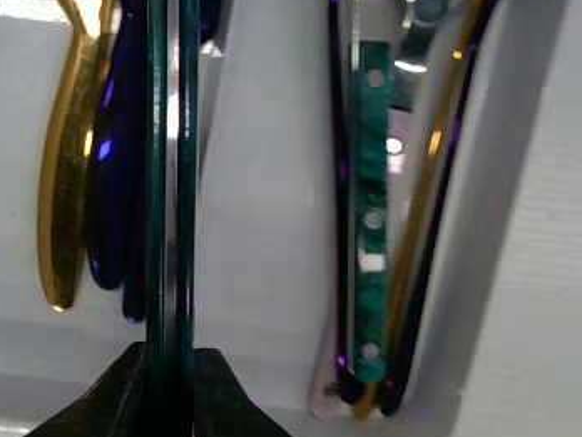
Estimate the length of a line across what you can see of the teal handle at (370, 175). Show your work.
Actual size ≈ 11.4 cm
Edges: (364, 382), (374, 42)
Size in the image = √((374 - 364)² + (382 - 42)²) = 340 px
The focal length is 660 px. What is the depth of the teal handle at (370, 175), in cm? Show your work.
Distance = focal length × actual size / size in the image = 660 × 11.4 / 340 = 22.1 cm
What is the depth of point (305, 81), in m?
0.23
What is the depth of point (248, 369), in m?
0.25
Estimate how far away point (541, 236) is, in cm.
25.5
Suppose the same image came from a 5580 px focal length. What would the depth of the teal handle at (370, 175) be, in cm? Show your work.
Distance = focal length × actual size / size in the image = 5580 × 11.4 / 340 = 187.1 cm
